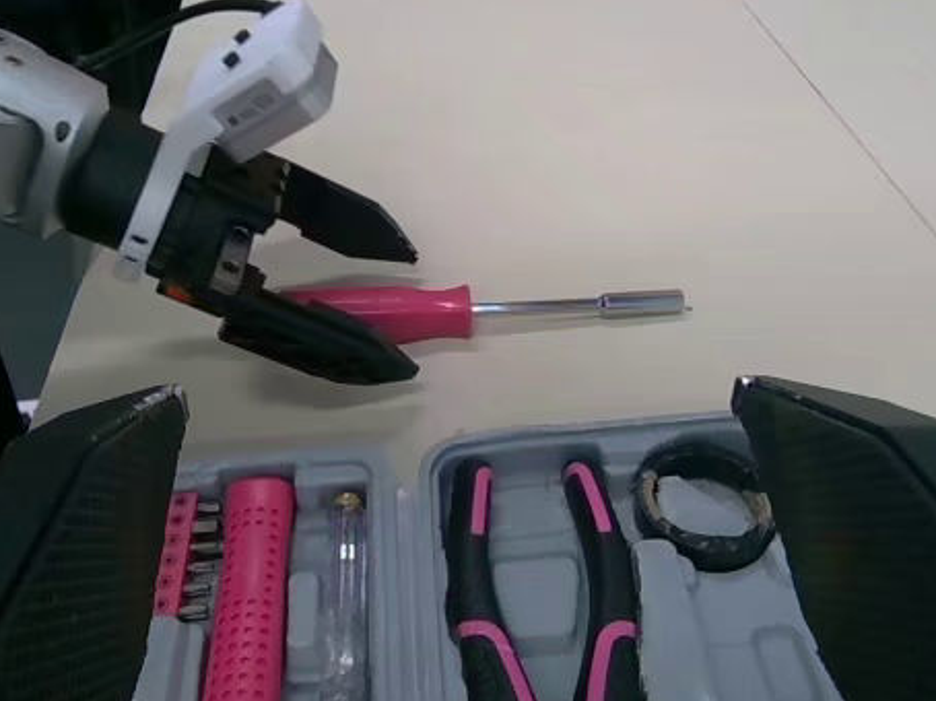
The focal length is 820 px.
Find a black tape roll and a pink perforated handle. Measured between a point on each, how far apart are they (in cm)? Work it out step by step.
Black tape roll: pixel (689, 460), depth ~ 26.6 cm
Pink perforated handle: pixel (244, 673), depth ~ 22.7 cm
Offset across the image ~ 14.9 cm
Depth offset = 26.6 - 22.7 = 3.9 cm
Straight-line distance = sqrt(offset across the image**2 + depth offset**2) = sqrt(14.9**2 + 3.9**2) = 15.4 cm
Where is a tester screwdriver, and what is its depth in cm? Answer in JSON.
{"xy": [405, 312], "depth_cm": 32.9}
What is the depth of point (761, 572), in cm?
24.2
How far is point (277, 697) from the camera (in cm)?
22.7
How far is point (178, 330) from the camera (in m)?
0.351
